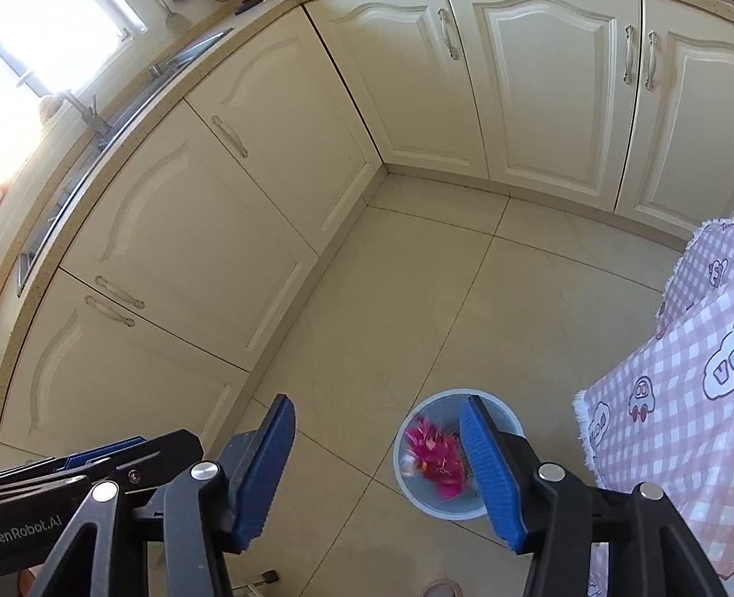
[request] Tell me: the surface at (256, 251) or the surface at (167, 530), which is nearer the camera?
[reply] surface at (167, 530)
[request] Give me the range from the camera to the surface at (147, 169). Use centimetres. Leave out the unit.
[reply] 59.4
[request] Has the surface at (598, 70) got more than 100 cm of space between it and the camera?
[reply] no
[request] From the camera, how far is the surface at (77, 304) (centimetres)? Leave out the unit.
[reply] 54.5
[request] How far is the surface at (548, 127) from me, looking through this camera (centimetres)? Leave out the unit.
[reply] 74.3
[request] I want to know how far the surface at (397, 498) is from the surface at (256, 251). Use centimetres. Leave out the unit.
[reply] 73.9
